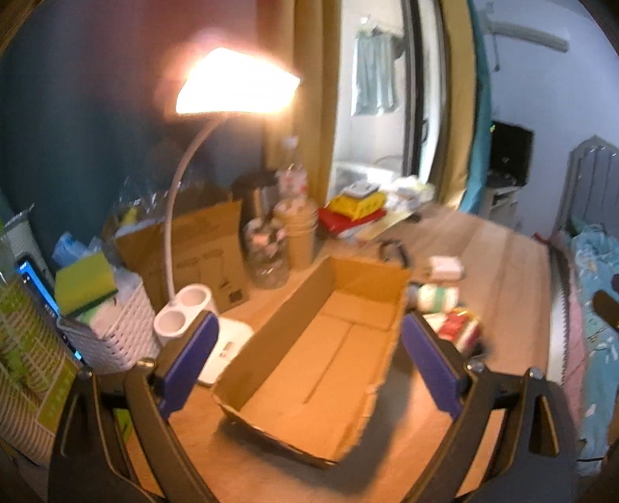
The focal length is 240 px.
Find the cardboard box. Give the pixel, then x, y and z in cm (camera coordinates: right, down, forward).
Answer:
[330,349], at (2.6, 12.1, 28.2)

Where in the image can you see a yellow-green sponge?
(84,280)

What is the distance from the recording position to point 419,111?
979mm

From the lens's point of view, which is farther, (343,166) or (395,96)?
(343,166)

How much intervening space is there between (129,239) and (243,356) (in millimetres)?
166

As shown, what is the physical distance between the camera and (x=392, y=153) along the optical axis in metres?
2.003

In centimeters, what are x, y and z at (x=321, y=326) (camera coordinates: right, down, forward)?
(1.6, 10.0, 31.6)

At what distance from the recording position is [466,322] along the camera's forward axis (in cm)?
22.6

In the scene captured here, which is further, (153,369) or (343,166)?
(343,166)

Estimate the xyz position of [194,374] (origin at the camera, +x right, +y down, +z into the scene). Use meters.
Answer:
(-0.045, 0.049, 0.080)

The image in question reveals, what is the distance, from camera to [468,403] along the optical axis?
49 millimetres

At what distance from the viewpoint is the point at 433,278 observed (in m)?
0.394

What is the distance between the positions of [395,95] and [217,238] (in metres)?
1.852

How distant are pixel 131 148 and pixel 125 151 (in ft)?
0.033

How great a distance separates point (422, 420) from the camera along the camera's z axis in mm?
190

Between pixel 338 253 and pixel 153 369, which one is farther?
pixel 338 253

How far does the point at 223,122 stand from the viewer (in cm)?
32.6

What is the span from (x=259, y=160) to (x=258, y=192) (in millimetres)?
80

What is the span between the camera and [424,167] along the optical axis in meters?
1.173
